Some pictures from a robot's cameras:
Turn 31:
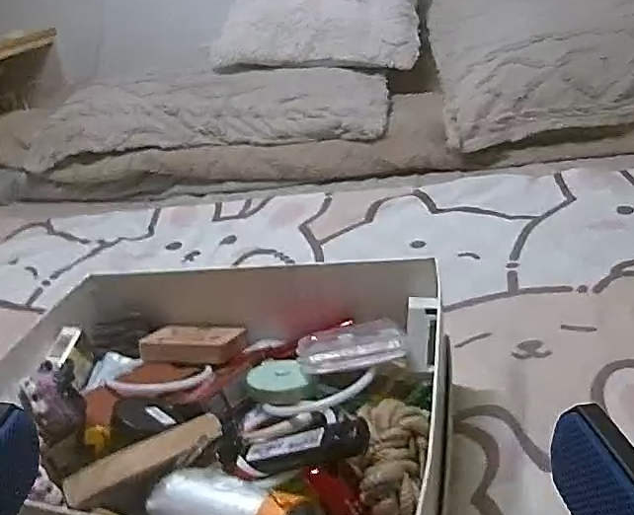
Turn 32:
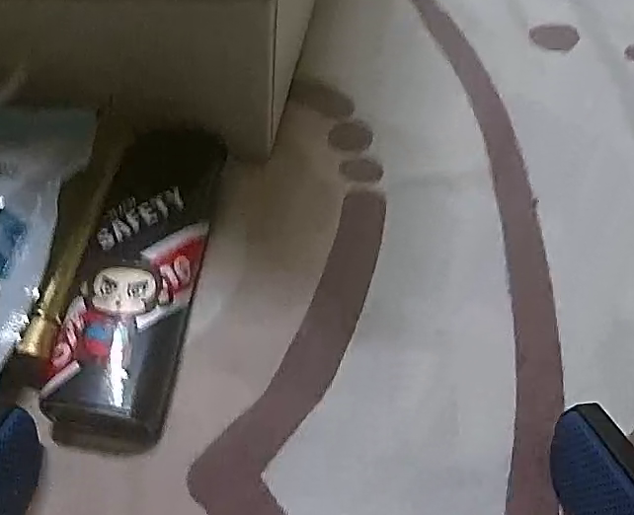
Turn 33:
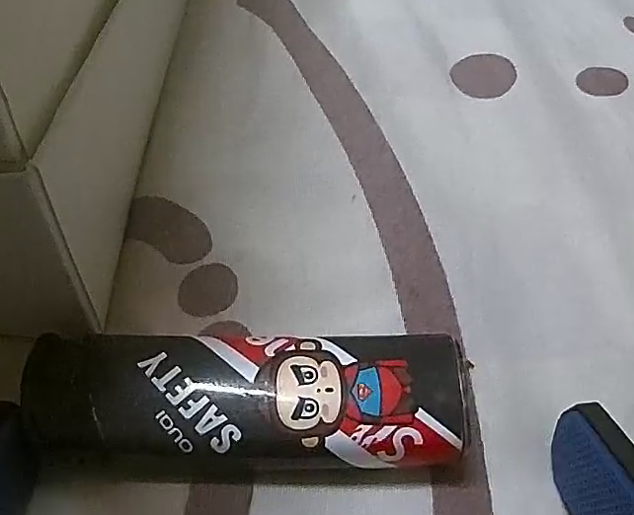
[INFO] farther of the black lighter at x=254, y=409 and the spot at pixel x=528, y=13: spot at pixel x=528, y=13
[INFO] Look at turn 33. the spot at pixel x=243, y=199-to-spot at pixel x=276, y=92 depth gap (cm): 2.1
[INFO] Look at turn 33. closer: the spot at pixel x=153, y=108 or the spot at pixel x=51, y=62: spot at pixel x=51, y=62
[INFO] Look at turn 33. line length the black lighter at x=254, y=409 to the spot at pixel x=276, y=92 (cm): 9.2
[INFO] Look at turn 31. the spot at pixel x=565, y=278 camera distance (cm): 59.0
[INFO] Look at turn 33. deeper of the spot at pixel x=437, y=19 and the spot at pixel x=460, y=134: spot at pixel x=437, y=19
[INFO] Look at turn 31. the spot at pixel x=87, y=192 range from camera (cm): 103.7
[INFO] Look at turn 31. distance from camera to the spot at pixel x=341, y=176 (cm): 96.6
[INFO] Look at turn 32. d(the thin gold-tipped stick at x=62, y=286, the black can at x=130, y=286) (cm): 1.5
